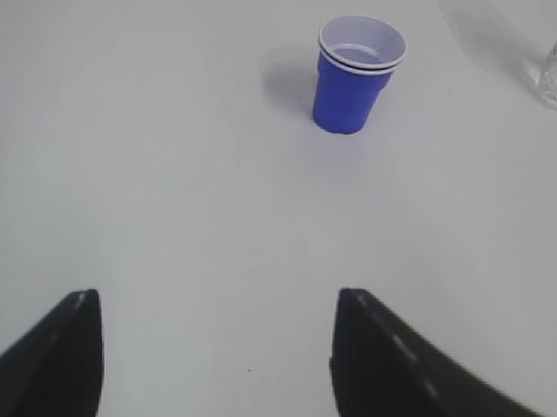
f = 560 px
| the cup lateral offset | 13 centimeters to the right |
